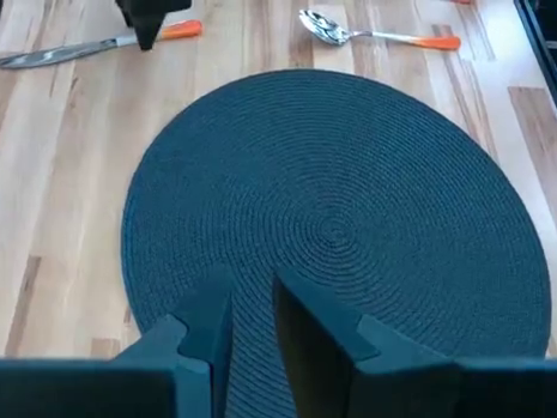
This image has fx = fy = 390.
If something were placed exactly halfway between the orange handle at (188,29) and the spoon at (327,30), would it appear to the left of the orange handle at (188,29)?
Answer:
no
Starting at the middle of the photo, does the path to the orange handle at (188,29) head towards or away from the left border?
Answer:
towards
